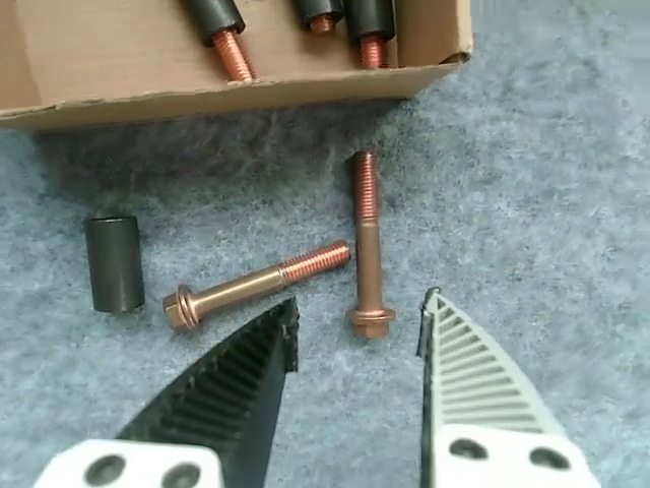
> What is the true 3D distance from the cardboard box @ (204, 94) to the spot at pixel (595, 326) in mm? Number only.
193
> Distance of the cardboard box @ (204, 94) from the lens in mm? Number only.
138
> I need to know which is nearer the camera, the spot at pixel (46, 28) or the spot at pixel (180, 414).
spot at pixel (180, 414)
> Would you say the spot at pixel (506, 97) is behind the spot at pixel (249, 343), depth-wise, from the camera's view? Yes or no?
Yes.
> What's the camera depth reading for the spot at pixel (595, 106) in mm? Number only.
201
> Between the spot at pixel (595, 106) and the spot at pixel (249, 343), what's the distance in mm? Number only.
184
> Now determine: the spot at pixel (501, 422) or the spot at pixel (595, 326), which is farther from the camera?
spot at pixel (595, 326)
